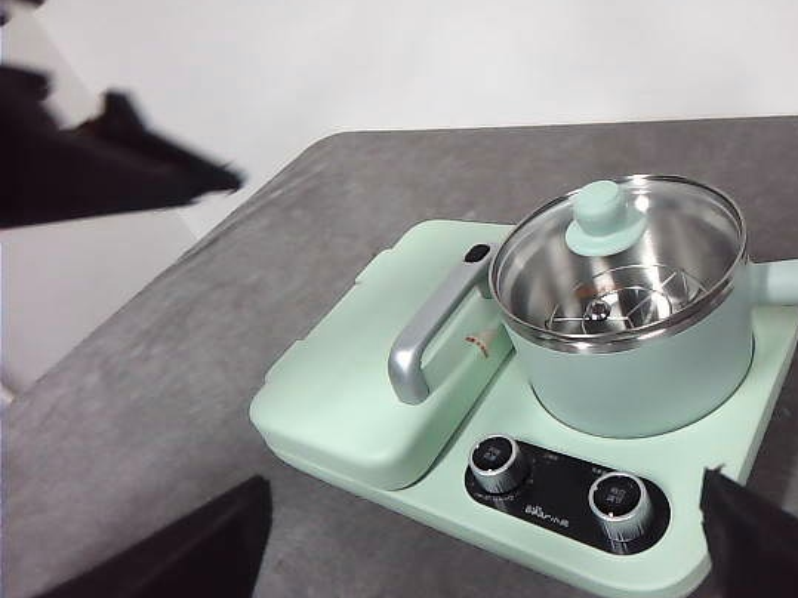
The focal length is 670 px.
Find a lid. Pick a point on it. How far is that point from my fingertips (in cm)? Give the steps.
Where the fingertips would meet: pixel (491, 495), depth: about 12.3 cm
Lid: pixel (624, 262), depth: about 40.3 cm
Ahead = object depth - fingertip depth = 40.3 - 12.3 = 28.0 cm
Right of the fingertips: about 8.3 cm
Down from the fingertips: about -7.4 cm
Distance = sqrt(ahead^2 + right^2 + down^2) = sqrt(28.0^2 + 8.3^2 + (-7.4)^2) = 30.1 cm
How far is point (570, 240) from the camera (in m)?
0.406
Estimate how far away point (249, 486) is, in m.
0.116
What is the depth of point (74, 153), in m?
0.230
